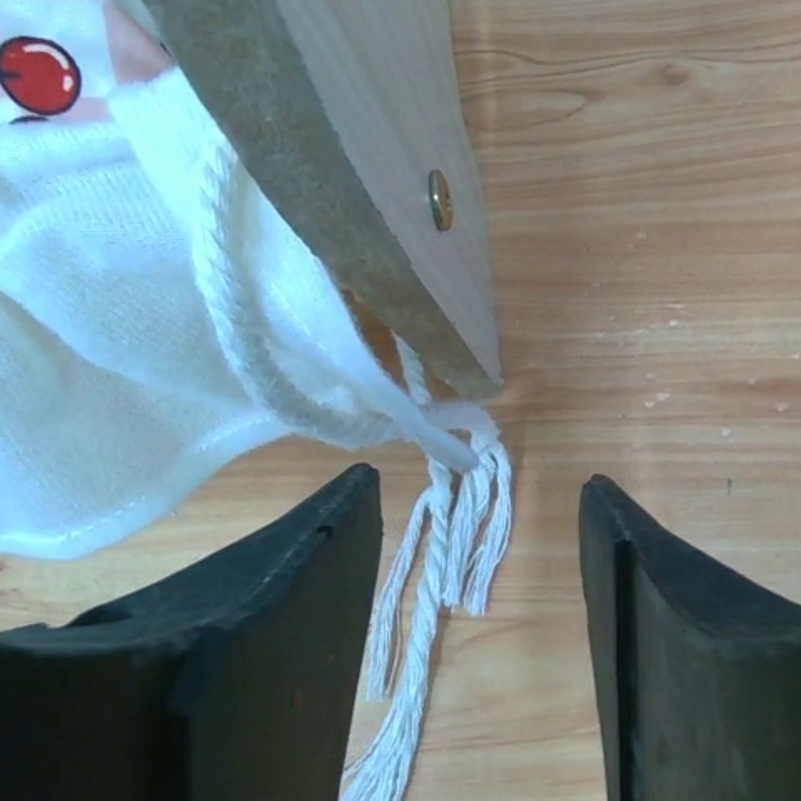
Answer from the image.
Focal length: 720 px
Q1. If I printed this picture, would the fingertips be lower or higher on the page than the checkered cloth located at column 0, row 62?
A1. lower

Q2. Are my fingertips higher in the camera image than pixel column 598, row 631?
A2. yes

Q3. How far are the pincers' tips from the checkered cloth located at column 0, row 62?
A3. around 0.113 metres

